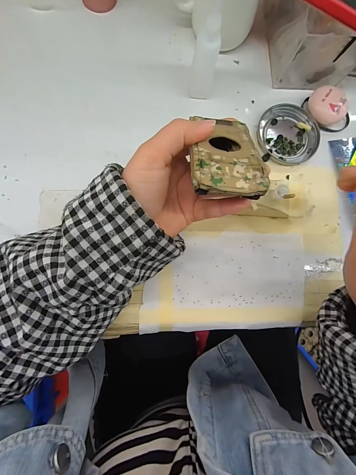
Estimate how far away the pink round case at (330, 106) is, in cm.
29.1
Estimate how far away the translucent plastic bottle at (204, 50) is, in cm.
25.5
